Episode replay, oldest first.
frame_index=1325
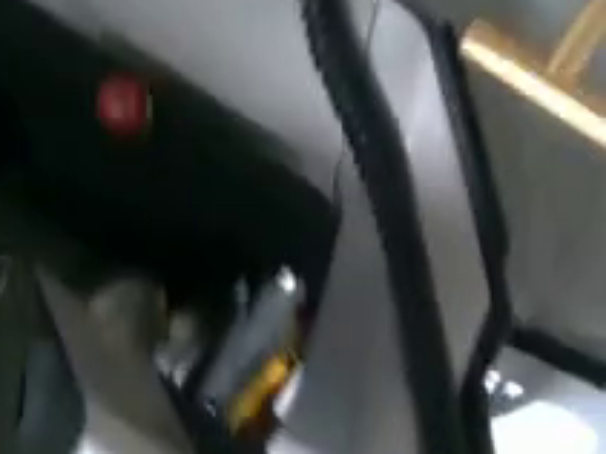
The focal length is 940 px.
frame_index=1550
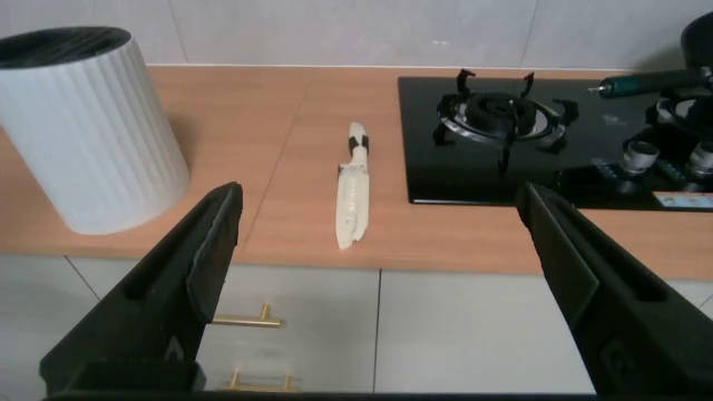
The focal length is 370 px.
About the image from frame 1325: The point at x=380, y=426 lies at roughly 0.479 m from the camera.
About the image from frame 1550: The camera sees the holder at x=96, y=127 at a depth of 0.371 m.
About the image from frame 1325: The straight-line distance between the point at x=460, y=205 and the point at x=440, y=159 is 0.024 m.
